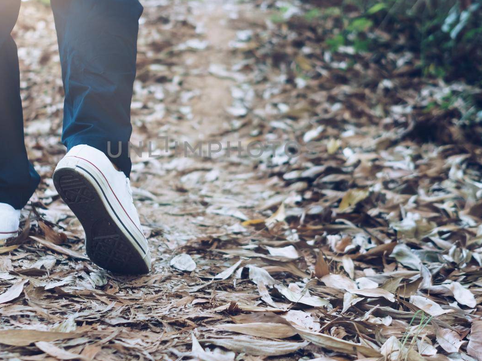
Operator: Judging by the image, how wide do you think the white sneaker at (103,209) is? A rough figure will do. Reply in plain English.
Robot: To fit around the white sneaker at (103,209), the fingers should spread 11 cm.
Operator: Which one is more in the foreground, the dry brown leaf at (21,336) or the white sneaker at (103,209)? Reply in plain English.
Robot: Of the white sneaker at (103,209) and the dry brown leaf at (21,336), the one nearer the lens is the dry brown leaf.
